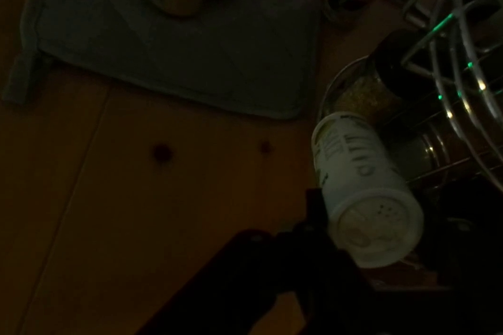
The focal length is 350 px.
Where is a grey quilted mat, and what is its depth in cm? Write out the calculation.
Pixel: (211, 75)
Opposite edges: (17, 57), (315, 57)
Span in pixels = 315 - 17 = 298 px
Physical span ≈ 21.5 cm
Depth = focal length × physical span / span in pixels = 350 × 21.5 / 298 = 25.3 cm
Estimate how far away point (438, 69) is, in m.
0.163
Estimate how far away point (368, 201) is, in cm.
14.0
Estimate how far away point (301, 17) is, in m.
0.323
